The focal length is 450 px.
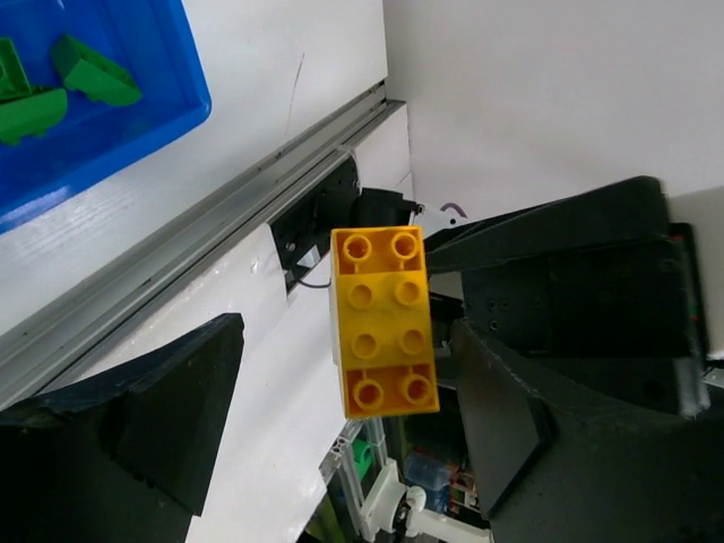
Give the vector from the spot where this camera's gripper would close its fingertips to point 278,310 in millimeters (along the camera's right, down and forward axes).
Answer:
(-105, 30, 443)

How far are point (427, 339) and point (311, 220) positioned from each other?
47.3cm

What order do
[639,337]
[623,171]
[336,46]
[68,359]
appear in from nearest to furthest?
[639,337] < [68,359] < [336,46] < [623,171]

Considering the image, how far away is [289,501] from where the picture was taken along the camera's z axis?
751 mm

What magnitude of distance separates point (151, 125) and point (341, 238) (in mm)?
222

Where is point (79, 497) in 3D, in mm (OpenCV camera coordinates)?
(-42, 33, 66)

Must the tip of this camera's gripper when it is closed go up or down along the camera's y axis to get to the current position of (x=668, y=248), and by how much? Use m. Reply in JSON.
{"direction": "up", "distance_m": 0.026}

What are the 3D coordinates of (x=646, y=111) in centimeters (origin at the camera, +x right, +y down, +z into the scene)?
(39.4, -22.7, 60.8)

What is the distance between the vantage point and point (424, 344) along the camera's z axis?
0.146 meters

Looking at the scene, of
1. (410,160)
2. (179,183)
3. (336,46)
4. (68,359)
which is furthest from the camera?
(410,160)

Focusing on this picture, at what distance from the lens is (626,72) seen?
1.956 ft

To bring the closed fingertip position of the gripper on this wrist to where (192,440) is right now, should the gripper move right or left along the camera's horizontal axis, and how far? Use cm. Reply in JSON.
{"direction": "left", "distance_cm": 3.5}

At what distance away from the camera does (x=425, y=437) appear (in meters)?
4.528

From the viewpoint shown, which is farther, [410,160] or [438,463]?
[438,463]

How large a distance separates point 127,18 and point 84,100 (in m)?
0.064

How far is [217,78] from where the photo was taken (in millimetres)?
425

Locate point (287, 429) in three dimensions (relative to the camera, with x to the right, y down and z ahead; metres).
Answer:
(-0.116, 0.241, 0.695)

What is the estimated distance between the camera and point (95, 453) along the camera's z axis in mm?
68

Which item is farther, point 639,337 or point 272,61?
point 272,61

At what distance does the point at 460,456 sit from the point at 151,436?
472.9 cm

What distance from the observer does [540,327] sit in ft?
0.628

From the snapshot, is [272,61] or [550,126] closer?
[272,61]

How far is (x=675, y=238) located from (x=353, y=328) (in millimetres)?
117

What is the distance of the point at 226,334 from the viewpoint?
0.436ft

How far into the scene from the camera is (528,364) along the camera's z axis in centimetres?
9.9

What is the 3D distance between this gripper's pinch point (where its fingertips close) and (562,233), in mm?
86

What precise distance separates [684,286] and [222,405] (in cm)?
15.5
